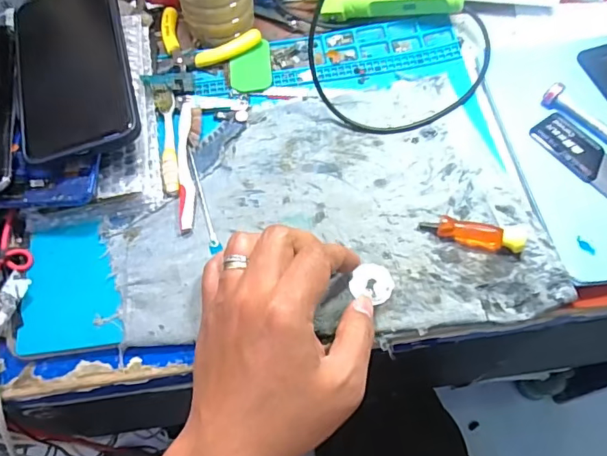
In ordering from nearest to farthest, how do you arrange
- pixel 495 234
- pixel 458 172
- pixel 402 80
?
pixel 495 234, pixel 458 172, pixel 402 80

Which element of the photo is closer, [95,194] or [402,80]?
[95,194]

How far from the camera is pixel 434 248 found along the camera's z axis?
33.2 centimetres

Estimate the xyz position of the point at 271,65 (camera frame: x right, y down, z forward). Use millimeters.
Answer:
(-27, -138, 413)

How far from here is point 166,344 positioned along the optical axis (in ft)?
1.022

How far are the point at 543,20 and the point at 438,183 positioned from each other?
200 millimetres

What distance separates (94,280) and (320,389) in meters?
0.174

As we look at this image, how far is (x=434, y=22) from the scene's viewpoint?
0.420 m

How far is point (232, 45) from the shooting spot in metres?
0.412

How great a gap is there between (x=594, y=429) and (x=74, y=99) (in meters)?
1.221

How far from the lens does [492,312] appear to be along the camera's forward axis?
1.016ft

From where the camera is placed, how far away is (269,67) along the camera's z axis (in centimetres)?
41.0

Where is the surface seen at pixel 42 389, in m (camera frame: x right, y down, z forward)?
(-0.167, 0.103, 0.311)

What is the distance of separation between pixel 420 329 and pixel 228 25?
0.988 ft

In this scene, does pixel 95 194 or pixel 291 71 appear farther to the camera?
pixel 291 71

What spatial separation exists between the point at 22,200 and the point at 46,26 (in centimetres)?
17.3

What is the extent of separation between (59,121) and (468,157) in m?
0.352

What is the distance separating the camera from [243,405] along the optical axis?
25.0cm

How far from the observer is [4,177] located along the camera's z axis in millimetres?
326

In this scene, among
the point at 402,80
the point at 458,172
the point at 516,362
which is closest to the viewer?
the point at 458,172

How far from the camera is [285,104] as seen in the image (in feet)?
1.297

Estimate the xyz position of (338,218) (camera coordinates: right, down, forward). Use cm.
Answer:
(2.5, -0.7, 34.7)

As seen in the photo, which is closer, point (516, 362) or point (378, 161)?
point (378, 161)
